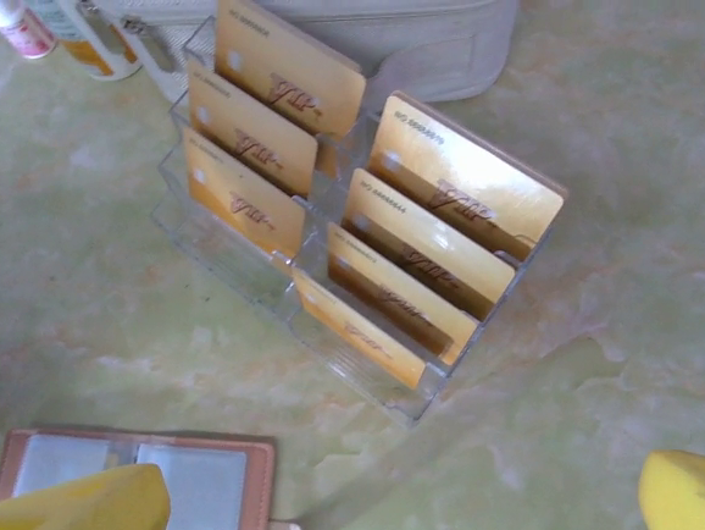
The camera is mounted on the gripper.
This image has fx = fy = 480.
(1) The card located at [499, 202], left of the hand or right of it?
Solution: Confirmed: right.
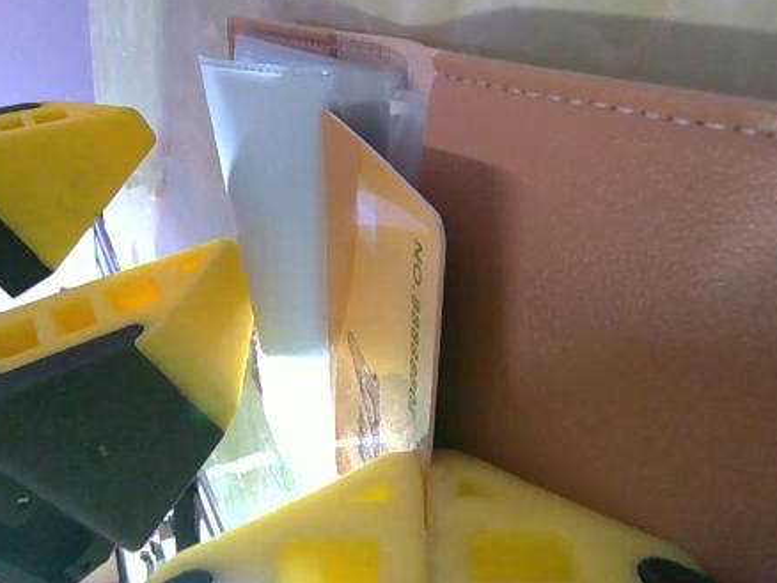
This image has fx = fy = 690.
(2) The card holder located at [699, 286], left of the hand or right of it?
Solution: Confirmed: right.
